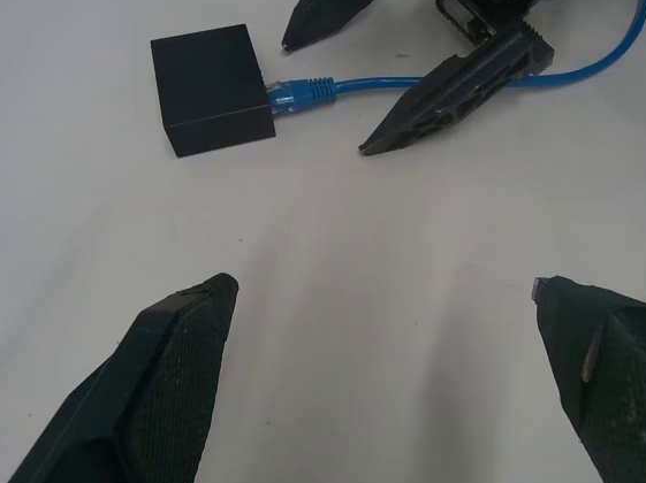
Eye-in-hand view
The box width, in centimetres? 4.4
How far away from the viewer does the box sit, in centimetres? 19.2
